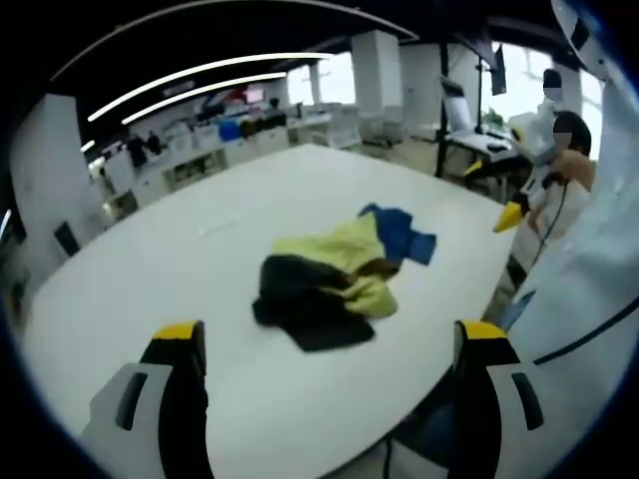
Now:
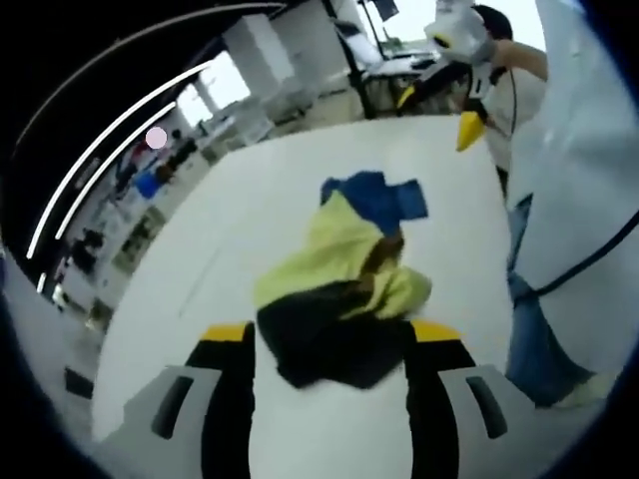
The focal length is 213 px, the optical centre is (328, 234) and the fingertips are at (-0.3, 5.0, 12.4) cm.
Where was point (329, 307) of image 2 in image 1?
[318, 278]
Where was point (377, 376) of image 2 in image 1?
[321, 346]
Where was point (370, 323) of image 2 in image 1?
[337, 306]
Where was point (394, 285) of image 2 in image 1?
[369, 290]
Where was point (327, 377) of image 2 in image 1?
[284, 328]
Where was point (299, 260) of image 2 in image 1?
[316, 240]
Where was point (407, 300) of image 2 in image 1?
[372, 307]
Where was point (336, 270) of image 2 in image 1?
[338, 260]
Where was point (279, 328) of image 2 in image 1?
[274, 273]
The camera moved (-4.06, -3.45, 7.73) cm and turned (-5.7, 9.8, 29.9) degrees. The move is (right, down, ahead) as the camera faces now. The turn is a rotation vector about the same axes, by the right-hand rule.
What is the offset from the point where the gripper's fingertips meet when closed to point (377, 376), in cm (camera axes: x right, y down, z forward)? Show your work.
Match in image 1: (321, 346)
Lens distortion: too large to triangulate
Depth ≈ 18.7 cm
Right of the camera ≈ 5.3 cm
Down from the camera ≈ 15.3 cm
From the fingertips = (right, down, depth) − fingertips = (5.3, 15.3, 18.7) − (-0.3, 5.0, 12.4) = (5.6, 10.3, 6.3) cm
Between the fingers? no
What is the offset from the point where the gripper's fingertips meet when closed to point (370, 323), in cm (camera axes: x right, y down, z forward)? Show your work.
Match in image 1: (337, 306)
Lens distortion: too large to triangulate
Depth ≈ 22.1 cm
Right of the camera ≈ 4.8 cm
Down from the camera ≈ 10.0 cm
From the fingertips = (right, down, depth) − fingertips = (4.8, 10.0, 22.1) − (-0.3, 5.0, 12.4) = (5.1, 5.0, 9.7) cm
Between the fingers? no
